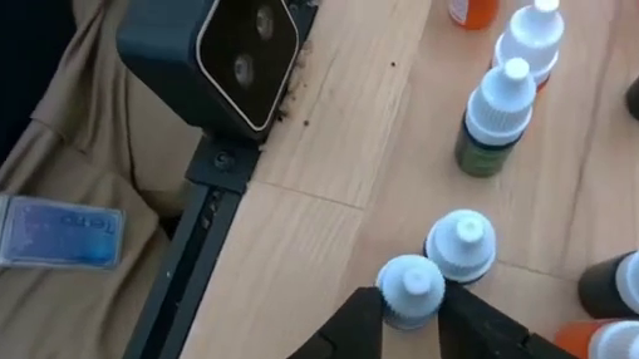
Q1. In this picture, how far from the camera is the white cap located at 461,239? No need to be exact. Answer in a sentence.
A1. The white cap located at 461,239 appears at a camera distance of 9 centimeters.

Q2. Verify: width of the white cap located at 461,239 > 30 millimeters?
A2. no

